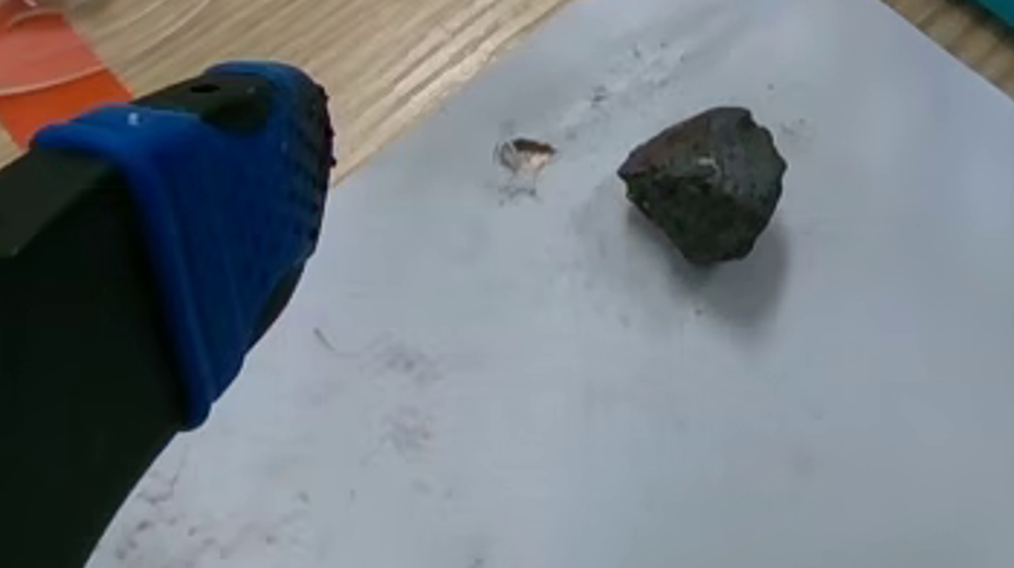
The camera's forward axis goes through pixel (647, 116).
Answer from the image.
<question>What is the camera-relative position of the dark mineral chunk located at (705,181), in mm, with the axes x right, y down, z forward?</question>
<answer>(9, 10, 176)</answer>
